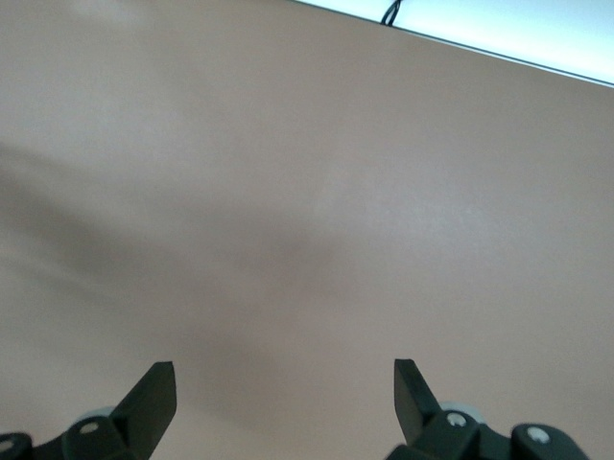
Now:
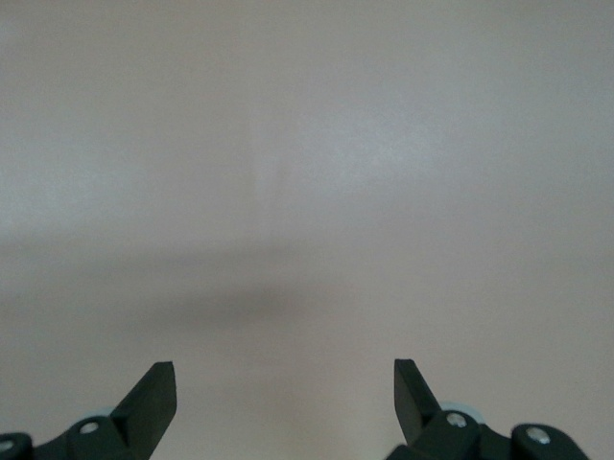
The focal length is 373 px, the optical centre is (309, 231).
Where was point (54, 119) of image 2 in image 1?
[145, 110]
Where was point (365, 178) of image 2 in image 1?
[410, 289]
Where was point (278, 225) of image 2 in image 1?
[306, 297]
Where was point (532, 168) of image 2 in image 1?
[592, 355]
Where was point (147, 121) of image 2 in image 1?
[226, 146]
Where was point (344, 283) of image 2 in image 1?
[347, 381]
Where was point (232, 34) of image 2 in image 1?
[340, 99]
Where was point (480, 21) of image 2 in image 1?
[596, 185]
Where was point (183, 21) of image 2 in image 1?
[299, 69]
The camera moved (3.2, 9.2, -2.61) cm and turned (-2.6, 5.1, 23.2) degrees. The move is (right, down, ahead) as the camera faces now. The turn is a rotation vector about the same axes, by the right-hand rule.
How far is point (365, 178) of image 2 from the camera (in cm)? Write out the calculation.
Same point in image 1: (410, 289)
Lens distortion: small
Corrected for the turn = (410, 289) rotated by (2.6, -5.1, -23.2) degrees = (387, 234)
Parallax in y = 234 - 178 = 56 px
Pixels from centre = 234 - 231 = 3 px
Depth = (focal length × move down - pixels from centre × move ahead) / parallax = (373 × 9.2 - 3 × (-2.61)) / 56 = (3431.6 - (-7.83)) / 56 = 3439.43 / 56 = 61.4 cm
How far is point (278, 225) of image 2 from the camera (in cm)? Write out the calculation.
Same point in image 1: (306, 297)
Lens distortion: small
Corrected for the turn = (306, 297) rotated by (2.6, -5.1, -23.2) degrees = (297, 283)
Parallax in y = 283 - 225 = 58 px
Pixels from centre = 283 - 231 = 52 px
Depth = (focal length × move down - pixels from centre × move ahead) / parallax = (373 × 9.2 - 52 × (-2.61)) / 58 = (3431.6 - (-135.72)) / 58 = 3567.32 / 58 = 61.5 cm
